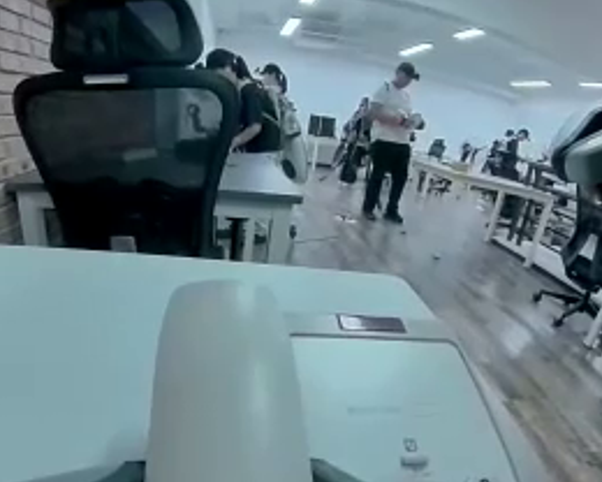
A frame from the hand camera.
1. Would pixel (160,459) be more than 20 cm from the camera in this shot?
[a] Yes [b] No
b
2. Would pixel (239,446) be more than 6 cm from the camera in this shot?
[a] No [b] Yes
b
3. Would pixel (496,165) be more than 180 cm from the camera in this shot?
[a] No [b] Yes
b
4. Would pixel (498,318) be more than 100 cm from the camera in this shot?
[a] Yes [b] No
a
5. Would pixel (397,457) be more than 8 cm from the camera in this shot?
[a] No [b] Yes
b
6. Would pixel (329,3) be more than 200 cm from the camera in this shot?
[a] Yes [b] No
a
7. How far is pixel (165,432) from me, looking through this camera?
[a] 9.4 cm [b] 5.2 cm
a
